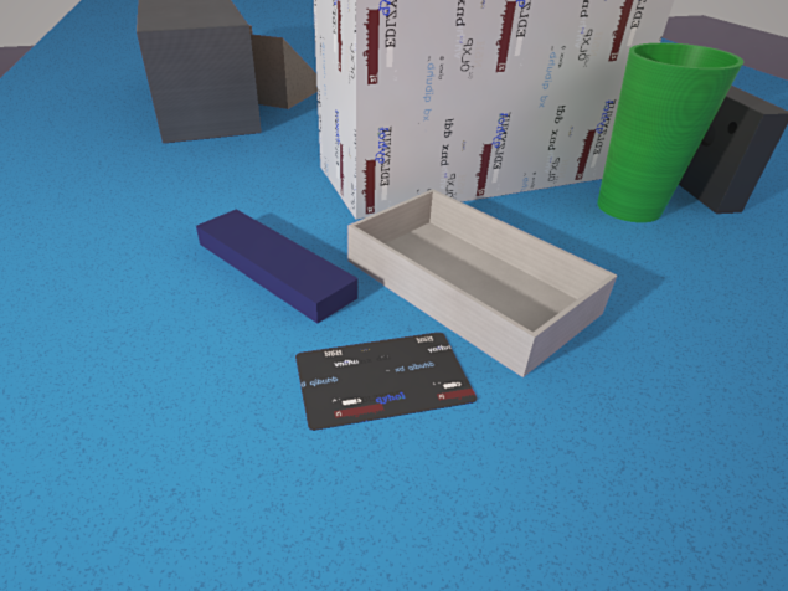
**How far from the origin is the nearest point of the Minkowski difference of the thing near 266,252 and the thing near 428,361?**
0.022m.

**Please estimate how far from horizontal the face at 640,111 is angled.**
85 deg.

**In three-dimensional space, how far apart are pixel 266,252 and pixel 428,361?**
0.131m.

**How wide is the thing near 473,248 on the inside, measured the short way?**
0.076m.

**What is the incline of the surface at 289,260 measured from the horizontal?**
0 deg.

